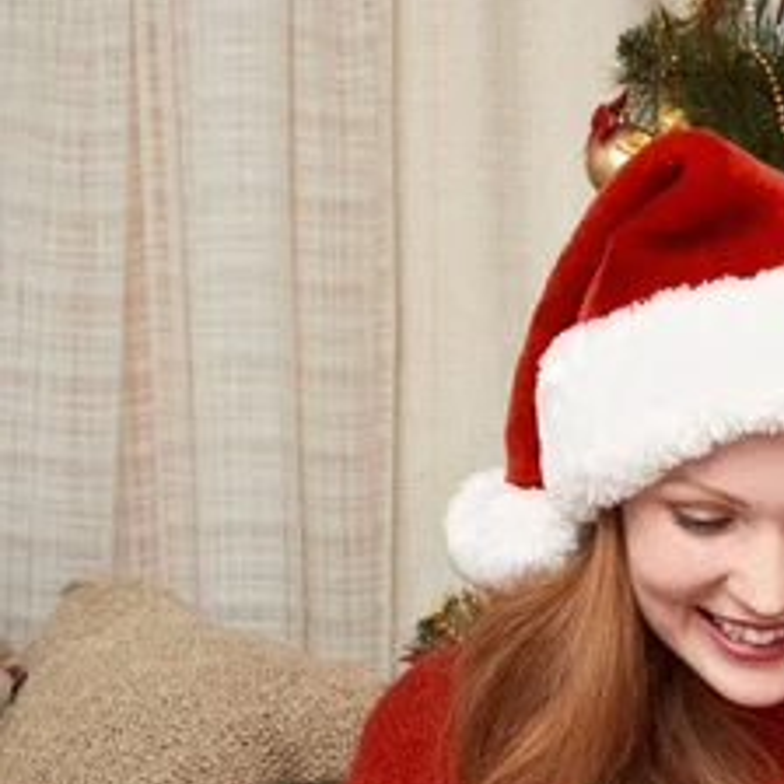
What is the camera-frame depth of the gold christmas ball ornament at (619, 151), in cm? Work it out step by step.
Edges: (588, 182), (644, 129)
True size across the view ≈ 5.4 cm
Size in the image = √((644 − 588)² + (182 − 129)²) = 77 px
Focal length ≈ 4810 px
Distance = focal length × true size ÷ size in the image = 4810 × 5.4 ÷ 77 = 337.3 cm
